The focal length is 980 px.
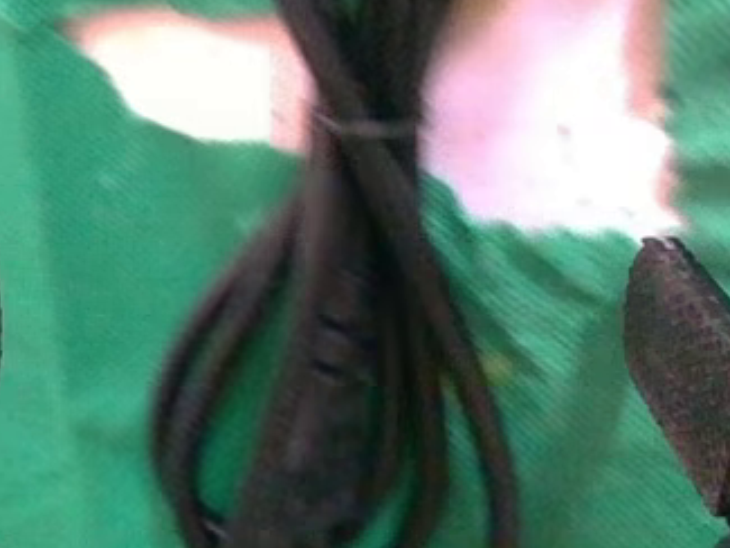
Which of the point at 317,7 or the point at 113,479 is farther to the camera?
the point at 113,479

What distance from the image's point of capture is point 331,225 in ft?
0.550

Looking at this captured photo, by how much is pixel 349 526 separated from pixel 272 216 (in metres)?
0.063

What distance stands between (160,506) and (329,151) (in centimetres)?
9.8

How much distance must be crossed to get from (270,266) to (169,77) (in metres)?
0.042

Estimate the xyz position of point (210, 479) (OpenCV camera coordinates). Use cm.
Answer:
(-3.3, 4.3, 20.7)

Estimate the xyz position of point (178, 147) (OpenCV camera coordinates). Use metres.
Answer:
(-0.037, -0.025, 0.188)

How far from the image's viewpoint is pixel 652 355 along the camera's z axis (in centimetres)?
15.4

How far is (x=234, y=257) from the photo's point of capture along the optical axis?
19.2cm

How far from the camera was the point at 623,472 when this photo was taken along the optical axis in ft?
0.622

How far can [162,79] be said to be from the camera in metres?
0.185

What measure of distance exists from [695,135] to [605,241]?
0.023m

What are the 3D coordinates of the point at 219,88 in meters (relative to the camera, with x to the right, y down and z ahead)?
(-0.028, -0.035, 0.183)

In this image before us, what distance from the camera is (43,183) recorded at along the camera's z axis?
0.198 metres

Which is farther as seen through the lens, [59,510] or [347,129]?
[59,510]

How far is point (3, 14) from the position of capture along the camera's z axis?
188mm

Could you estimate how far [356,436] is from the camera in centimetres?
18.6

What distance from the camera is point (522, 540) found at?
0.651 ft

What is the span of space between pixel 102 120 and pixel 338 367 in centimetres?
6.8
